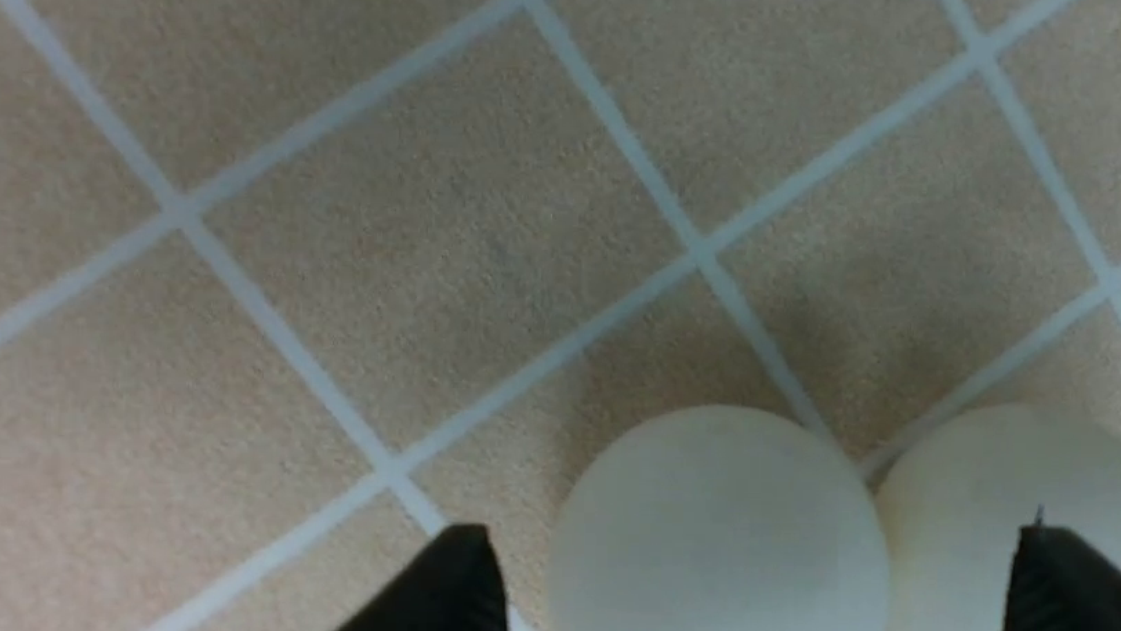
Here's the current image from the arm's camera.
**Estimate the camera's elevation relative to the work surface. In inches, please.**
6.0 in

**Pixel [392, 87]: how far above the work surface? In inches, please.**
0.0 in

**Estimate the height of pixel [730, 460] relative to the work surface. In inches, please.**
1.1 in

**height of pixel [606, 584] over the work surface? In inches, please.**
1.1 in

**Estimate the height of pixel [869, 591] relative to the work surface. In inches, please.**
1.2 in

